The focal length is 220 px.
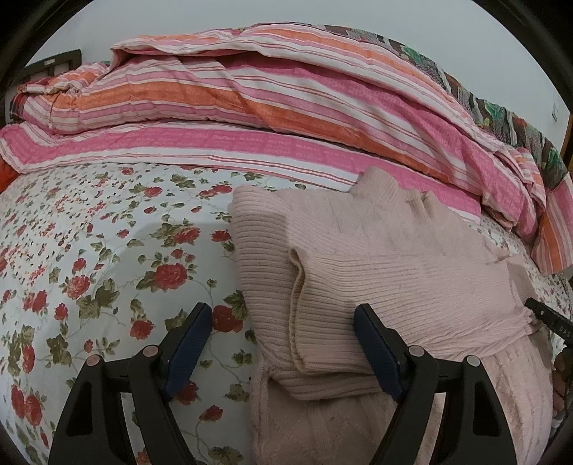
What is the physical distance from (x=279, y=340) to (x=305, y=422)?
0.043 meters

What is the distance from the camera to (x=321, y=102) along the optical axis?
250mm

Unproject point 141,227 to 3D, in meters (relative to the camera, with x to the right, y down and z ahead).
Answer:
(-0.113, -0.017, 0.149)

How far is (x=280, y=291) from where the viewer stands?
0.114 metres

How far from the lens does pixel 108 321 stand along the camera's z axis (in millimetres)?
93

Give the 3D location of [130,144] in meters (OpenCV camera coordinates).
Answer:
(-0.227, -0.155, 0.242)

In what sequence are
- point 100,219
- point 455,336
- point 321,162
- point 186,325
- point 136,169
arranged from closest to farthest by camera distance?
point 186,325, point 455,336, point 100,219, point 136,169, point 321,162

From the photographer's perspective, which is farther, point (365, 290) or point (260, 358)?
point (365, 290)

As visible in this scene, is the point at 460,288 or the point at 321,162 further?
the point at 321,162

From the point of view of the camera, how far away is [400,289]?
0.451ft

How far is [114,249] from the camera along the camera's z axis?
12.8cm

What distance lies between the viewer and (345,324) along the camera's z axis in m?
0.106

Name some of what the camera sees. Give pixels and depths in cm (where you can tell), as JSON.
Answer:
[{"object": "flowered bed sheet", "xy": [89, 250]}, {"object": "pale pink knit sweater", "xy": [394, 268], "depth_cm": 15.0}]

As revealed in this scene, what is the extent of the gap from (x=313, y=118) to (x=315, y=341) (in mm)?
285

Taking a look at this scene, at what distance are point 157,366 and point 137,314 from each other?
5.6 cm

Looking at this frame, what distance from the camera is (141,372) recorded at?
5.4 cm

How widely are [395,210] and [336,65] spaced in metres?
0.213

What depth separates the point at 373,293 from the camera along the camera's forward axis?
130 mm
